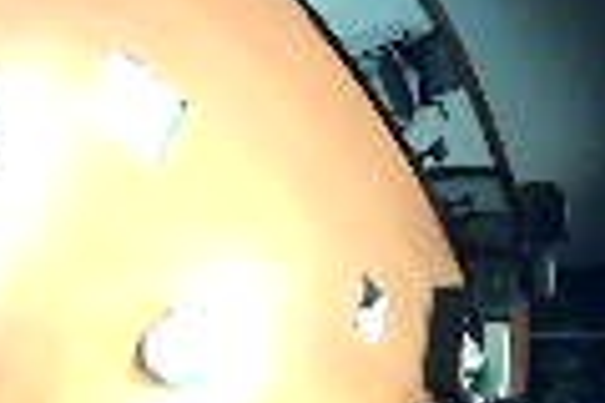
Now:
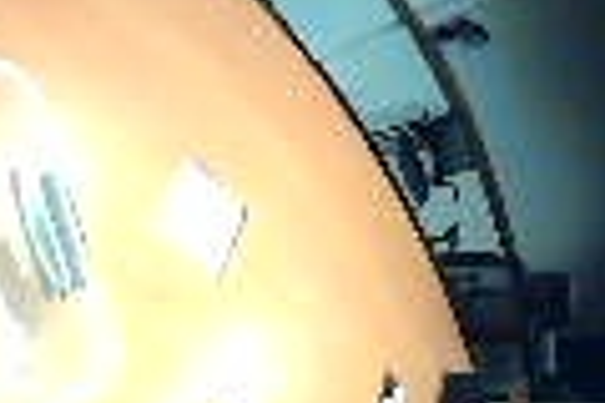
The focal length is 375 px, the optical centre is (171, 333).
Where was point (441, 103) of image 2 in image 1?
[422, 22]
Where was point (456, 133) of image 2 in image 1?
[440, 52]
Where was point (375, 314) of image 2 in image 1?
[349, 218]
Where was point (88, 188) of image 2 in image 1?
[6, 86]
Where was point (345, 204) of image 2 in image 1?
[306, 103]
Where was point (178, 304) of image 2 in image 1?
[111, 194]
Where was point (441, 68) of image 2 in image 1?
out of view
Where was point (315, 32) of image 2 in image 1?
out of view
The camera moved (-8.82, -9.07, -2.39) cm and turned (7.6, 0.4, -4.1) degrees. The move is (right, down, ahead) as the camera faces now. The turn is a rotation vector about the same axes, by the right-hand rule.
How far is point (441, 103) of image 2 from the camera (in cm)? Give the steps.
In image 1: (422, 22)
Lens distortion: too large to triangulate
Depth ≈ 195.7 cm
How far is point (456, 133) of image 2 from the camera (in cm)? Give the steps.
In image 1: (440, 52)
Lens distortion: too large to triangulate
Depth ≈ 200.9 cm
